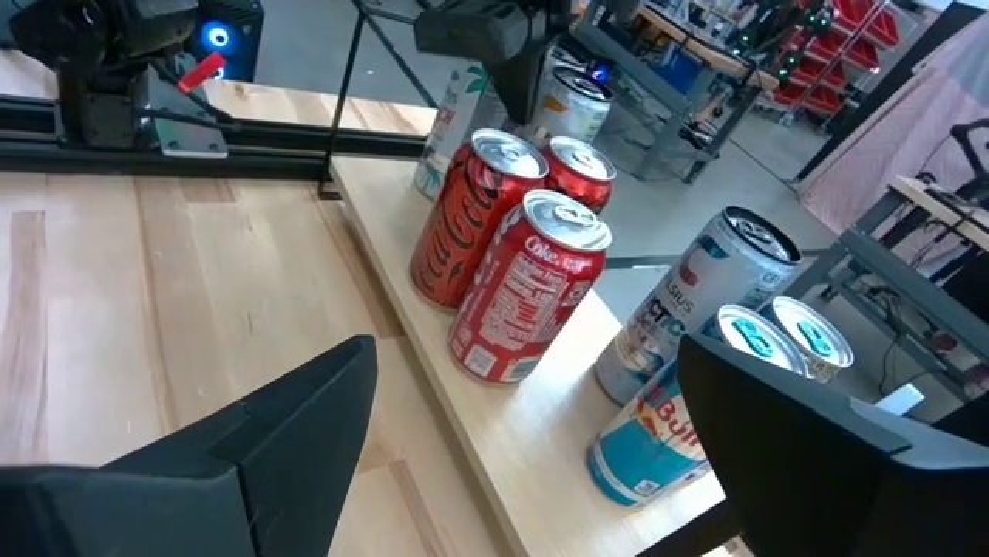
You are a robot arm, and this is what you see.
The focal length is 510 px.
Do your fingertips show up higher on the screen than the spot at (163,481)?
yes
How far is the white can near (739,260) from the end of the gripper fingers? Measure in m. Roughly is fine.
0.23 metres
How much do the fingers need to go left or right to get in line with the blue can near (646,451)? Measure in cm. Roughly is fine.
8 centimetres to the right
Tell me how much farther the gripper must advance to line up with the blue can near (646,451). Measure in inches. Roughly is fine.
5 inches
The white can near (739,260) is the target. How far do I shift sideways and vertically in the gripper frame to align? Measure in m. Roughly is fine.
0.13 metres to the right, 0.04 metres down
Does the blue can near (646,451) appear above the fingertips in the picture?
no
